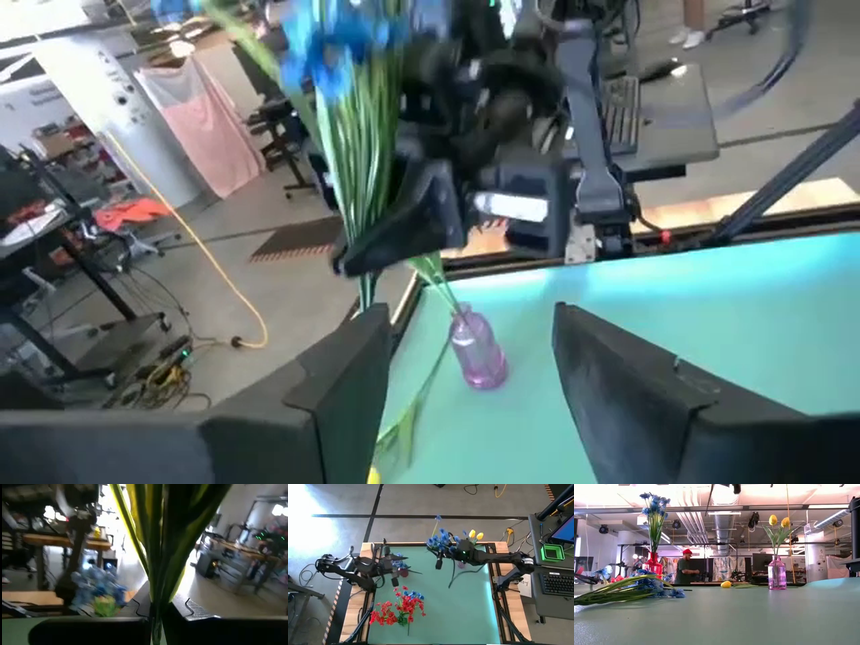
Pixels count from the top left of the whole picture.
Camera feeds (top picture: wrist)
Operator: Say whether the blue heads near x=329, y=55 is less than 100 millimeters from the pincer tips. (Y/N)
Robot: N
